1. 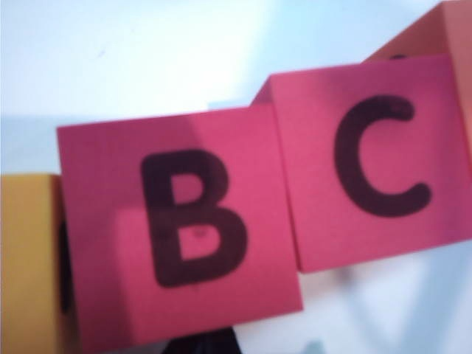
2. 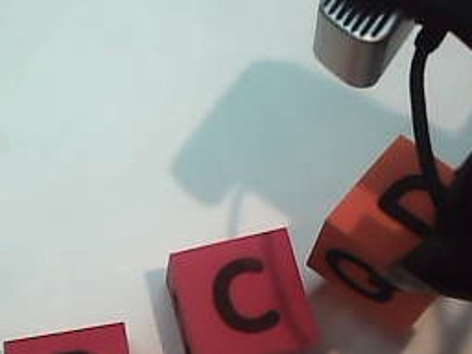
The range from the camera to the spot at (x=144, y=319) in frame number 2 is 38.8 centimetres.
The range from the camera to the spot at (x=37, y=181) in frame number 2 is 40.5 centimetres.
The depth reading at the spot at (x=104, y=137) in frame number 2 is 41.6 centimetres.
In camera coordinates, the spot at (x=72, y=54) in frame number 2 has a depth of 42.9 centimetres.
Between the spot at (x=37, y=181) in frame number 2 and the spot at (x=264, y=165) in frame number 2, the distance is 11.2 centimetres.
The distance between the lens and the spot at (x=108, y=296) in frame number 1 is 7.5 centimetres.
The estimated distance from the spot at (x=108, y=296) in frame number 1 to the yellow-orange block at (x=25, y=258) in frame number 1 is 1.9 centimetres.
